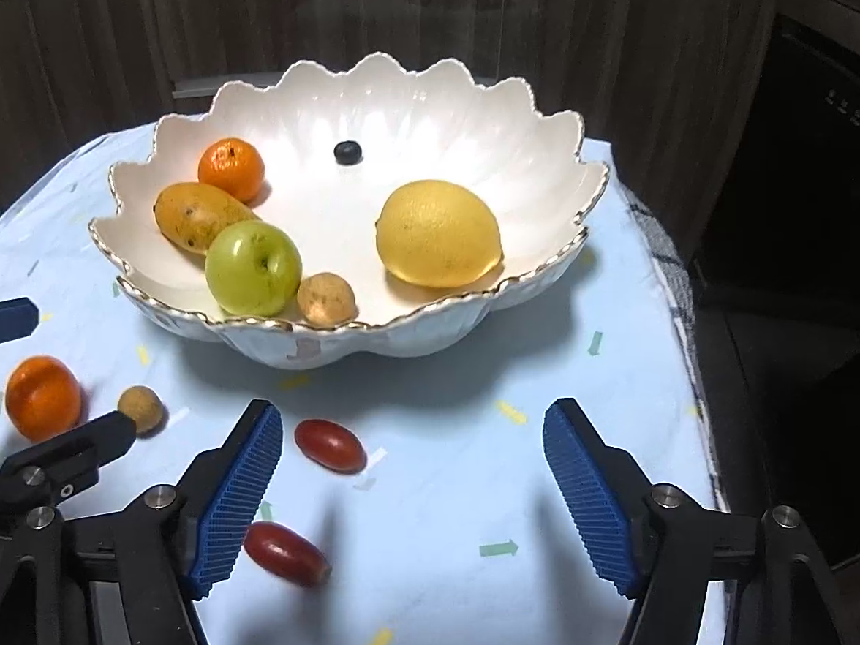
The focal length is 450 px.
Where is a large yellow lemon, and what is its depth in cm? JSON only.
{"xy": [435, 228], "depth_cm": 20.1}
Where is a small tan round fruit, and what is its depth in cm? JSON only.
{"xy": [325, 298], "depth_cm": 20.5}
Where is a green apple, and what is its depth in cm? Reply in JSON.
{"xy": [252, 261], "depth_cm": 19.4}
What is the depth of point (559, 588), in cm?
13.1
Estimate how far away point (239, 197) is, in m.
0.278
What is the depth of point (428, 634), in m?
0.123
